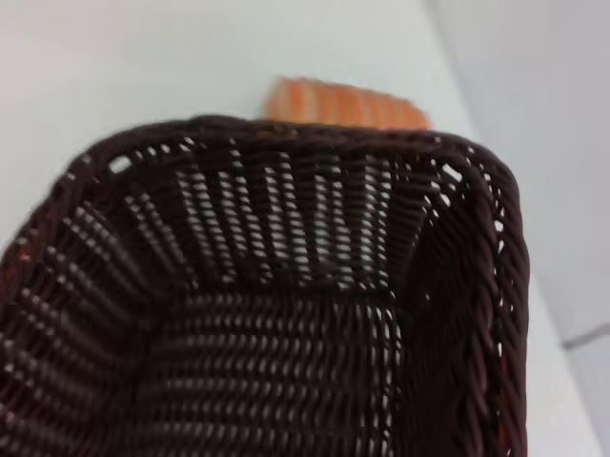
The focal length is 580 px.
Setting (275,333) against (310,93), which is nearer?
(275,333)

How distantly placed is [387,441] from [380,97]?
0.853 feet

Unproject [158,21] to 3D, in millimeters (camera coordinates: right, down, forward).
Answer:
(-115, -158, 440)

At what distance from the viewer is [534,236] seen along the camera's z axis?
50.4 centimetres

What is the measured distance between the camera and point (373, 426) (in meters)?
0.332

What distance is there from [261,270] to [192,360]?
0.223 ft

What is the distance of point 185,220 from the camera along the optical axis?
0.329 m

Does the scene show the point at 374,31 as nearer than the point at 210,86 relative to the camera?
No

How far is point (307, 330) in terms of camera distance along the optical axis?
35.4 cm

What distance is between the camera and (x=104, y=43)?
0.402 metres

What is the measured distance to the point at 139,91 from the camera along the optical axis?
39.5cm

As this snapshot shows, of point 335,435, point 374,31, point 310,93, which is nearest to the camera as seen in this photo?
point 335,435

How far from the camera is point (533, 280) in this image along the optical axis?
501mm

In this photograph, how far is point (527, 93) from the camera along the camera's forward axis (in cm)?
51.2

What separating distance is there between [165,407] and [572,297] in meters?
0.331

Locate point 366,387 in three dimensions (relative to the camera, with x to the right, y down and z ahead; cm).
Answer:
(3.3, 9.3, 34.3)

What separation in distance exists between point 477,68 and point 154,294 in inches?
15.53

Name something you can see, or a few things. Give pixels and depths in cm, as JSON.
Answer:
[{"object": "long bread", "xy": [343, 104], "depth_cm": 42.8}, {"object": "basket", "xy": [268, 313], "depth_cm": 35.4}]
